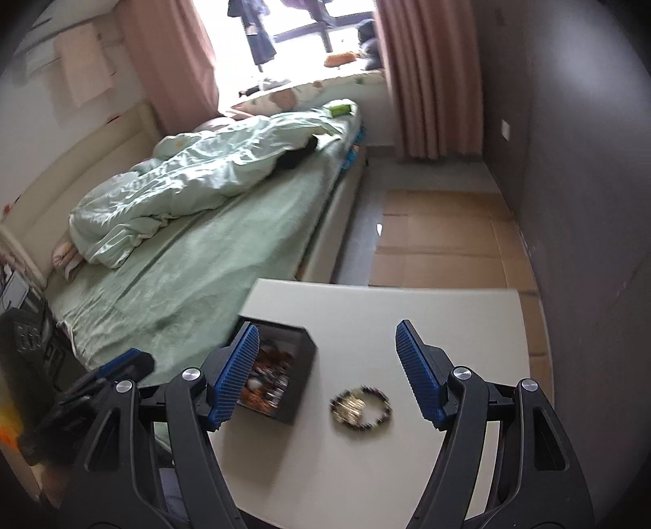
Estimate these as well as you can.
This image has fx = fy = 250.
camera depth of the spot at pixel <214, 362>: 8.7cm
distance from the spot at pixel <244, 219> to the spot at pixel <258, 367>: 43.2cm
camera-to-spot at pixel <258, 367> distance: 29.4cm
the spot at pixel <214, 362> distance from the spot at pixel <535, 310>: 98.5cm
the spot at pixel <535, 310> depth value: 65.2cm
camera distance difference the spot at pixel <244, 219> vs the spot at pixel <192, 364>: 28.6cm
